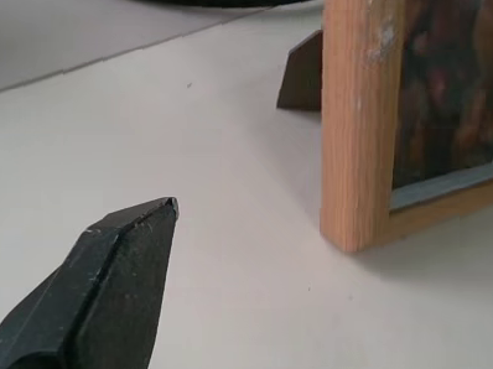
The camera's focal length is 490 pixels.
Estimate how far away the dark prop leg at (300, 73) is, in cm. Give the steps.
Actual span ≈ 4.0 cm
Edges: (298, 111), (302, 40)
Span in pixels = √((302 − 298)² + (111 − 40)²) = 71 px
Depth = focal length × actual span / span in pixels = 490 × 4.0 / 71 = 27.6 cm
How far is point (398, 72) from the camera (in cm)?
18.0
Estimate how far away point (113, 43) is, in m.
0.296
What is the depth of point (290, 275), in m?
0.201
